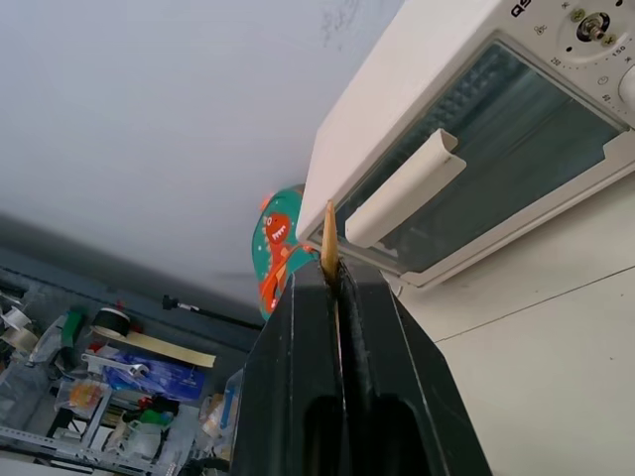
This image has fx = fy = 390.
Operator: What depth would a depth sensor at the camera report for the spot at pixel (501,50)? Measure in mm. Number only.
Robot: 238
Operator: How far apart, point to point, are the spot at pixel (314,335) and the spot at pixel (306,230)? Measure in mm. Number only.
Robot: 340
Operator: Identify whichever of the spot at pixel (619,268) and the spot at pixel (314,335) lies farther from the camera.
Robot: spot at pixel (619,268)
